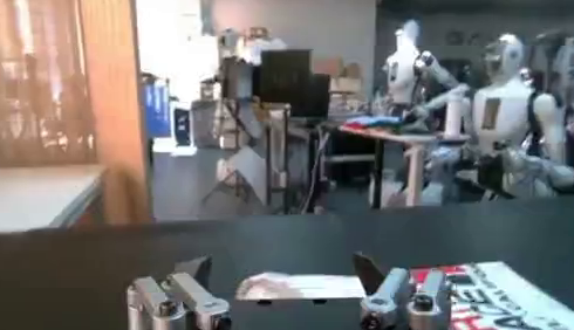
> Camera-to-point (537, 144) range?
Point (537, 144) is at a depth of 6.7 feet.
> what is distance of point (354, 35) to the camera
The z-distance from the camera to point (354, 35) is 24.1 feet.
> Please tell me the depth of point (281, 21) as seen from the camera.
Point (281, 21) appears at a camera distance of 23.6 feet.
> Between point (436, 157) and point (199, 253), which is further from where the shot was taken?
In terms of distance to the camera, between point (199, 253) and point (436, 157) the larger belongs to point (436, 157).
> Please determine how far apart point (436, 157) and point (483, 136) are.
Measured in 3D, the distance from point (436, 157) to point (483, 136) is 0.9 feet.
> So how far away from us is point (483, 136) in this picture?
The z-distance from the camera to point (483, 136) is 7.0 feet.
> Camera distance of point (491, 103)?
From where the picture was taken, point (491, 103) is about 7.0 feet away.
